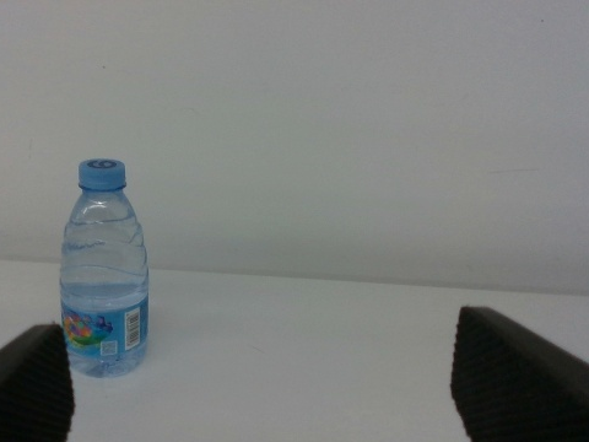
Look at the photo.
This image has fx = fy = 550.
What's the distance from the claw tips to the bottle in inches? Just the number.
12.5
